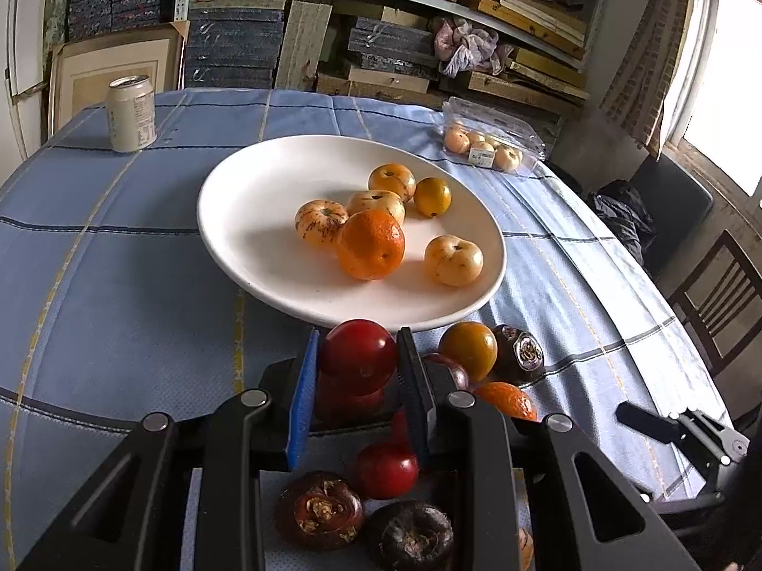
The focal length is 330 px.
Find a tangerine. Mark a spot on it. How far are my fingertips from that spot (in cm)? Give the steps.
Where the fingertips would meet: pixel (358, 339), depth ≈ 13.1 cm
Tangerine: pixel (370, 242), depth ≈ 21.0 cm
Ahead = object depth − fingertip depth = 21.0 − 13.1 = 7.9 cm
Right of the fingertips ≈ 0.8 cm
Down from the fingertips ≈ -4.1 cm
Total distance = √(ahead² + right² + down²) = √(7.9² + 0.8² + (-4.1)²) = 8.9 cm
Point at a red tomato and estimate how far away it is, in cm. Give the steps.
Location: (358, 353)
Edge pixels: (331, 330), (386, 381)
Size in the image = √((386 − 331)² + (381 − 330)²) = 75 px
Actual size ≈ 2.8 cm
Depth = focal length × actual size / size in the image = 330 × 2.8 / 75 = 12.3 cm
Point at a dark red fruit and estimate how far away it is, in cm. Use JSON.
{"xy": [319, 513], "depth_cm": 11.0}
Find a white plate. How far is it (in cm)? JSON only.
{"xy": [251, 199], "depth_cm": 27.6}
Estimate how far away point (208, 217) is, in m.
0.215
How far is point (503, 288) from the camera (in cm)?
27.6
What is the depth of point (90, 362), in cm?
14.6
